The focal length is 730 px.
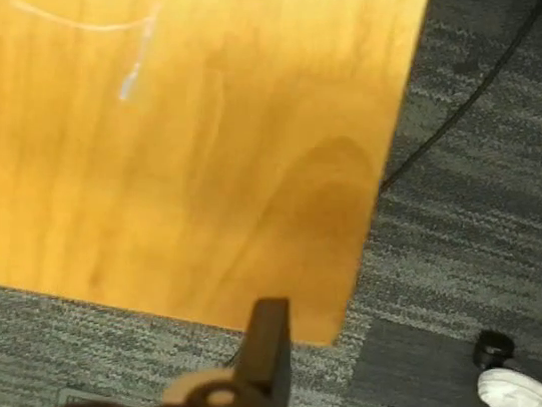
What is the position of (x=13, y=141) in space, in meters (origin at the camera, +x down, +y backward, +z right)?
(-0.021, -0.262, -0.087)

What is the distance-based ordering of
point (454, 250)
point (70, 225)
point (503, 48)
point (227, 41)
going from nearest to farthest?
point (227, 41)
point (70, 225)
point (503, 48)
point (454, 250)

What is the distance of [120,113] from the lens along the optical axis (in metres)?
0.256

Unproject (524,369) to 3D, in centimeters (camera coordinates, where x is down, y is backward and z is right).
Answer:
(31.3, -133.4, 47.7)

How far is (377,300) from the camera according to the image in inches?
51.73

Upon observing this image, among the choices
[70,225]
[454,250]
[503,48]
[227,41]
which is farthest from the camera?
[454,250]

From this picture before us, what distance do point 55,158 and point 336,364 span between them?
1172 millimetres

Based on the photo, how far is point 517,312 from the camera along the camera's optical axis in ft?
4.268

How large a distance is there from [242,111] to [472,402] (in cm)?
126.2

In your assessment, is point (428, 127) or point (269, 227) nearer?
point (269, 227)

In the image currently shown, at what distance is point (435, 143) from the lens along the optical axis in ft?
3.929

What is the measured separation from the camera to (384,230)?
4.133ft

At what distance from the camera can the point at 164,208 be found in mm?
265

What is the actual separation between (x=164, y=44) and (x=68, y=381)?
1.360m

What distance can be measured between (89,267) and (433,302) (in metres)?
1.104

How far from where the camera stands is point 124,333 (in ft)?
4.720

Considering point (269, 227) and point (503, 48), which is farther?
point (503, 48)

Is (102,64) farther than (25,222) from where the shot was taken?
No

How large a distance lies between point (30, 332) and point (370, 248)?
680mm

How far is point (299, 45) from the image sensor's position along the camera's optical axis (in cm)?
24.3

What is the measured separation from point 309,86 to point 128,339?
49.86 inches

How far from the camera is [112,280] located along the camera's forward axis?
276mm

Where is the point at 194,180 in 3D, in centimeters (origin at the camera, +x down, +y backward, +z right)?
(-0.8, -26.1, -2.6)
